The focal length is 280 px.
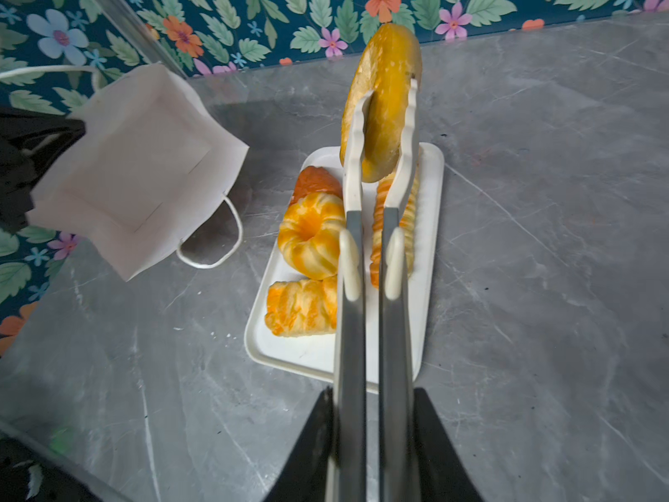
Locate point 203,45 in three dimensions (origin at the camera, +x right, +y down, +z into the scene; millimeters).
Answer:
(-306, -458, 701)

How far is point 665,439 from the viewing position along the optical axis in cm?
19.2

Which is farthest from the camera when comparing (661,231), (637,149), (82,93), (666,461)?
(82,93)

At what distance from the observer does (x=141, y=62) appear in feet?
2.478

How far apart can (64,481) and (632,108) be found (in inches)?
32.47

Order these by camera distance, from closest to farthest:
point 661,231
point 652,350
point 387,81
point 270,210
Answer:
point 387,81 → point 652,350 → point 661,231 → point 270,210

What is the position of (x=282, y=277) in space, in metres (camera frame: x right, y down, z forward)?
(-0.067, 0.033, 0.397)

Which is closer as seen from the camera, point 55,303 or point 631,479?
point 631,479

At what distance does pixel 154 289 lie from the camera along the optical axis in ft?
1.609

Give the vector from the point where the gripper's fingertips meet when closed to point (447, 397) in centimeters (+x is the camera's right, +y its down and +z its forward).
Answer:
(9.9, 8.5, 17.0)

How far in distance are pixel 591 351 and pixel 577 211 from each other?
140 millimetres

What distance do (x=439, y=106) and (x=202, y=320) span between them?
1.501 feet

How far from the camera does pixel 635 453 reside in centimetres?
19.6

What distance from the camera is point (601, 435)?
209mm

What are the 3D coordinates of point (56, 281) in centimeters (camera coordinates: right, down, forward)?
(-51.1, 5.2, 60.0)

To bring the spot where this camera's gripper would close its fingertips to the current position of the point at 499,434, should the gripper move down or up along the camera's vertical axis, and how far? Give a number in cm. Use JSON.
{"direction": "down", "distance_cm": 10.6}

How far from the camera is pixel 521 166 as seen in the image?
1.065ft

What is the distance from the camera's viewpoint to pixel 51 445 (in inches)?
17.36

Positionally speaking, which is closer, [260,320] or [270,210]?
[260,320]

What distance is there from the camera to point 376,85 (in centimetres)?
15.7

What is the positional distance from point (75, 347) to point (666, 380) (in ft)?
2.441

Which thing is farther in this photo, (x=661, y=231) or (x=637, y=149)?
(x=637, y=149)

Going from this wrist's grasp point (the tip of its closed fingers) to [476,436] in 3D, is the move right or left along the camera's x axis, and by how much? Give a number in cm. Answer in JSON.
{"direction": "right", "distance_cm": 11.7}

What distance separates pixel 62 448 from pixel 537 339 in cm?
60.1

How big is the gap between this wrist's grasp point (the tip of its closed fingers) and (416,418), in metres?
0.022

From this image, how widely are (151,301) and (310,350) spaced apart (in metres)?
0.293

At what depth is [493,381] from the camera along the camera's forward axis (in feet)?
0.833
